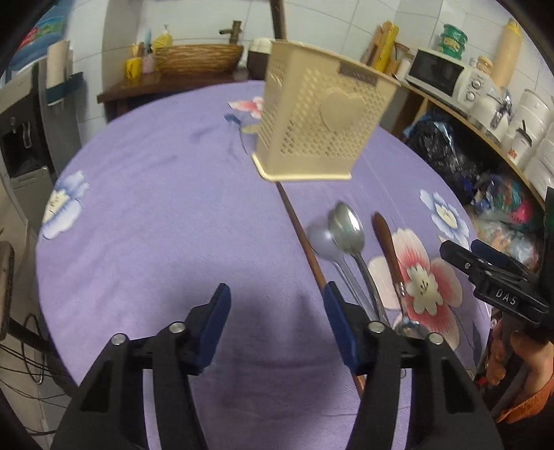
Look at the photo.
what depth is the wicker basin at pixel 198,60 at
=> 21 in
what depth is the beige perforated utensil holder at pixel 318,120 at
=> 8 in
what depth is the grey spoon at pixel 320,242 at
=> 7 in
what depth is the loose chopstick at pixel 297,225 at
=> 8 in
what depth is the steel spoon at pixel 348,230 at
=> 8 in
what depth is the wooden-handled spoon at pixel 386,242 at
=> 8 in
Which is the far one, the spot at 359,197 or the purple flowered tablecloth at pixel 155,207?
=> the spot at 359,197
Report the depth value at the spot at 232,272.
=> 6 in
